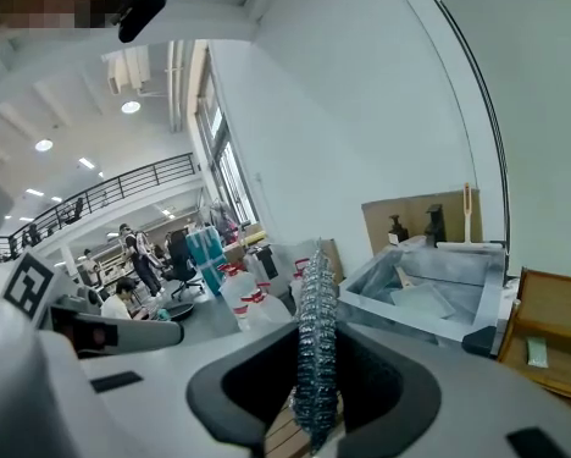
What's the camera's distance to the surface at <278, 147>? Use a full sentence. The range from the camera to the surface at <278, 147> is 1.57 m.
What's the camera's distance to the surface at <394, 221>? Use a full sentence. The range from the camera to the surface at <394, 221> is 0.75 m.
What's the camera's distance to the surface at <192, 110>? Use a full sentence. The range from the camera to the surface at <192, 110> is 4.69 m.
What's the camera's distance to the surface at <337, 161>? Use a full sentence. The range from the camera to the surface at <337, 161> is 1.06 m.
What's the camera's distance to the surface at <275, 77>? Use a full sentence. The range from the camera to the surface at <275, 77> is 1.28 m.
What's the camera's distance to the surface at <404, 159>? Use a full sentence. The range from the camera to the surface at <404, 159> is 0.70 m.
